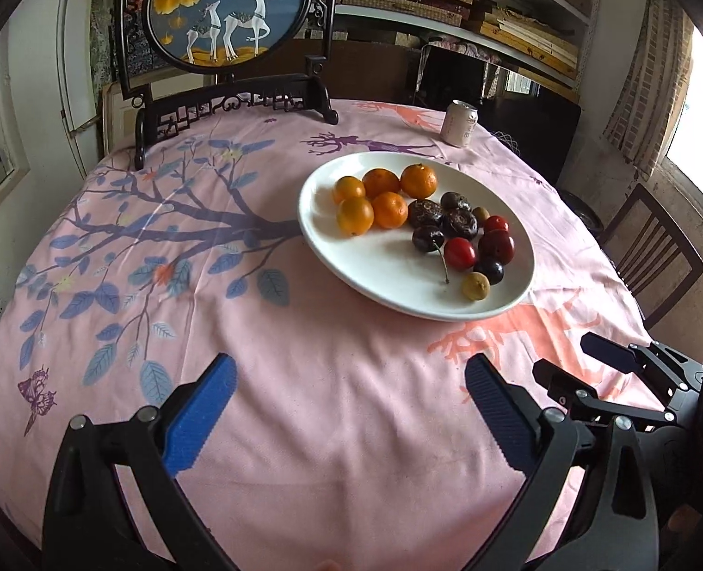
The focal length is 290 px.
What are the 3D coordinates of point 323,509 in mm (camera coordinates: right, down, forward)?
(-17, 136, 132)

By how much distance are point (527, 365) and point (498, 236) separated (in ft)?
0.423

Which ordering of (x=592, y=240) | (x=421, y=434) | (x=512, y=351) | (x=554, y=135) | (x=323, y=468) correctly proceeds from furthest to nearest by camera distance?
1. (x=554, y=135)
2. (x=592, y=240)
3. (x=512, y=351)
4. (x=421, y=434)
5. (x=323, y=468)

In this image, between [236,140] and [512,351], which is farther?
[236,140]

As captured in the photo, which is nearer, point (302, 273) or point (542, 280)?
point (302, 273)

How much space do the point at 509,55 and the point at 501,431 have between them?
1.611 m

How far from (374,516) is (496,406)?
115 mm

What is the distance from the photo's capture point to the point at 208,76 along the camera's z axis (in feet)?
2.743

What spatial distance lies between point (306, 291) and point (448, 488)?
18.8 cm

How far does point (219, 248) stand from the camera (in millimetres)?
251

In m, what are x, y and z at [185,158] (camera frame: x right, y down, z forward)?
(-0.263, -0.198, 0.361)

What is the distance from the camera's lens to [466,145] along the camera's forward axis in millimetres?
500

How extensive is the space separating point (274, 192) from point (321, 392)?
233 mm

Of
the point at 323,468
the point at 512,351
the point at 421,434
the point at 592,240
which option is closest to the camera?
the point at 323,468

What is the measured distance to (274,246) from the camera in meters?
0.261

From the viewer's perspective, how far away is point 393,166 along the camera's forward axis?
13.61 inches

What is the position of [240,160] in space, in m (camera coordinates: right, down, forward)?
(-0.158, -0.176, 0.354)

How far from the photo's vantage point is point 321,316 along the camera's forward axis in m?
0.221

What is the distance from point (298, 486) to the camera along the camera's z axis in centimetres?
14.1

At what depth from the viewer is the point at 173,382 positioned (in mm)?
167

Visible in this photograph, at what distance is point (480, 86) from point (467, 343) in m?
1.266

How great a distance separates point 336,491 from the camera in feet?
0.464

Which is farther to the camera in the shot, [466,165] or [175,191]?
[466,165]
